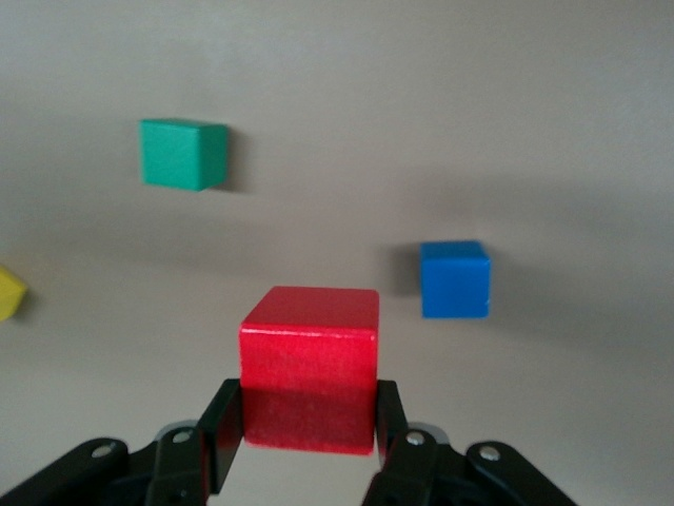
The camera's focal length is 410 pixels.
Give a pixel on a blue cube, and its distance along the optical axis in cm. Answer: (x=455, y=278), 30.8 centimetres
Give a pixel on a red block, and its distance along the optical axis in cm. Answer: (x=309, y=364), 14.7 centimetres
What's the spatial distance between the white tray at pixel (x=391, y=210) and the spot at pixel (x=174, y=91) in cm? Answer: This photo doesn't show any white tray.
does the spot at pixel (x=299, y=358) exceed 10 centimetres in distance from the camera Answer: yes
